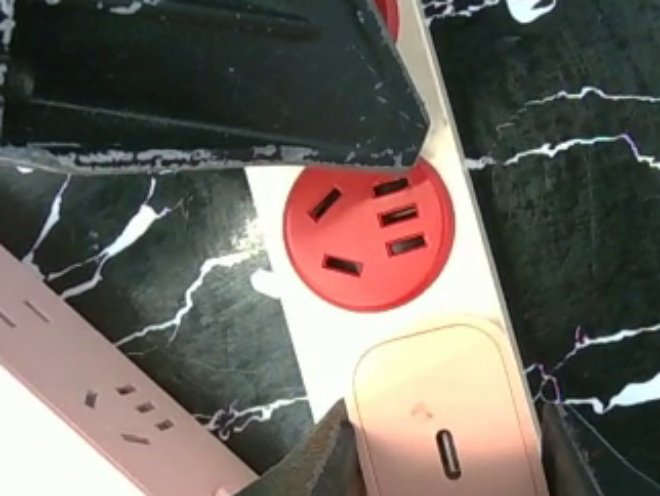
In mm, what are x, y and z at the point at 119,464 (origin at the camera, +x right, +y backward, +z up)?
(-43, -171, -45)

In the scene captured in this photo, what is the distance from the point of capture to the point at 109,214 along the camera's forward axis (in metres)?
0.220

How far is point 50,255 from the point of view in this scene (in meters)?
0.223

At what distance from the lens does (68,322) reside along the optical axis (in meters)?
0.211

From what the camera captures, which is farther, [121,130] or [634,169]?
[634,169]

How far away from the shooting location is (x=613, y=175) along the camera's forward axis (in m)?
0.189

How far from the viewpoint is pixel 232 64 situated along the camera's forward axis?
0.429 ft

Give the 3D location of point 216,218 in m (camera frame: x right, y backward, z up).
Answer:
(-0.028, -0.213, 0.007)

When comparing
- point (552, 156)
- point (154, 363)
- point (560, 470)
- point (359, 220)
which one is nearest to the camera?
point (560, 470)

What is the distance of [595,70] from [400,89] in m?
0.068

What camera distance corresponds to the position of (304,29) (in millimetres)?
134

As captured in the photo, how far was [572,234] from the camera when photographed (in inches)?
7.51

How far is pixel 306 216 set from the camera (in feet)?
0.574

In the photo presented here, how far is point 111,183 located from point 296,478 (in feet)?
0.442

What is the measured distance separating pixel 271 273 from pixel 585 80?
9.1 cm

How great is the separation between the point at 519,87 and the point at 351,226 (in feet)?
0.195

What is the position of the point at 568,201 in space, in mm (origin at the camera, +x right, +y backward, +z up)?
(58, -191, 11)

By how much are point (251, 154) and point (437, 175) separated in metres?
0.046

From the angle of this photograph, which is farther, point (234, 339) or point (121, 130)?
point (234, 339)

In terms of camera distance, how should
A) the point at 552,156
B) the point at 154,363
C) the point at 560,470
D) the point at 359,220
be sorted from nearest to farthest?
the point at 560,470 → the point at 359,220 → the point at 552,156 → the point at 154,363

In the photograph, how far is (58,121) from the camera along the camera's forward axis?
119mm

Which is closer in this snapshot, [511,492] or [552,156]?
[511,492]

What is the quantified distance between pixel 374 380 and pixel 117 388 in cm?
9.3
